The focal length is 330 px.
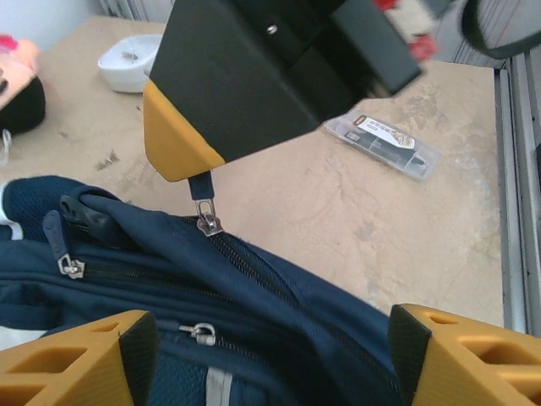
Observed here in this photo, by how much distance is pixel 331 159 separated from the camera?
1.244ft

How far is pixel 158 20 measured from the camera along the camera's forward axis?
66.8cm

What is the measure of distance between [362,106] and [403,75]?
378mm

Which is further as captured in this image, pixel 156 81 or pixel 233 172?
pixel 233 172

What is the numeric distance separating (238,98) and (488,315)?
0.939 feet

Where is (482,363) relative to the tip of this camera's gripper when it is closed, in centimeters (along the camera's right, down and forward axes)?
(3.9, -0.4, -3.3)

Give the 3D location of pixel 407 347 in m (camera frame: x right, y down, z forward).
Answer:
(0.036, 0.037, 0.082)

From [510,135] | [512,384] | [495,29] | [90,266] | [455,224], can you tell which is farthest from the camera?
[495,29]

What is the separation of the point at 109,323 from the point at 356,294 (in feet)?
0.793

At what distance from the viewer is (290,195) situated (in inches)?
13.91

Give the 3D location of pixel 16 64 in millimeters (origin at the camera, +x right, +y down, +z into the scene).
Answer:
(-305, -166, 397)

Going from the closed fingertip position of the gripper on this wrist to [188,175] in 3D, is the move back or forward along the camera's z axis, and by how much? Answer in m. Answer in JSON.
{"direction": "forward", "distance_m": 0.028}

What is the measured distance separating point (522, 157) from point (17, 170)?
0.599 m

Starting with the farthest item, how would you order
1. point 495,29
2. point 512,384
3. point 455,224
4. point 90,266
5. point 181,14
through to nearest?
1. point 495,29
2. point 455,224
3. point 90,266
4. point 181,14
5. point 512,384

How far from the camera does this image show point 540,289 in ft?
0.931

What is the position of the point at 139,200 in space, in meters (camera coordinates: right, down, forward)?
(-0.140, -0.001, 0.362)

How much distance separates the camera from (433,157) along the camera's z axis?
0.355 metres

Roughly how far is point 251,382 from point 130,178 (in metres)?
0.280

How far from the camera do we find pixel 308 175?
0.368 m

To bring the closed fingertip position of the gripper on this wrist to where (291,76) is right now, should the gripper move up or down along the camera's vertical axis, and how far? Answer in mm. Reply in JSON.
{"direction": "up", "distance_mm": 72}

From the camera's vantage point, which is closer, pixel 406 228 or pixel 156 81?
pixel 156 81

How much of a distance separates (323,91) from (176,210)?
278 millimetres

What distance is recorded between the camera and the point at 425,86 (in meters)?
0.446

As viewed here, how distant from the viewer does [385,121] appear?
41.1 cm

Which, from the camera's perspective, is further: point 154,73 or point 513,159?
point 513,159

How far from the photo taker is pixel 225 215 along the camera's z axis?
34.3cm

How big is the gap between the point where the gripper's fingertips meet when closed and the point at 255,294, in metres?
0.072
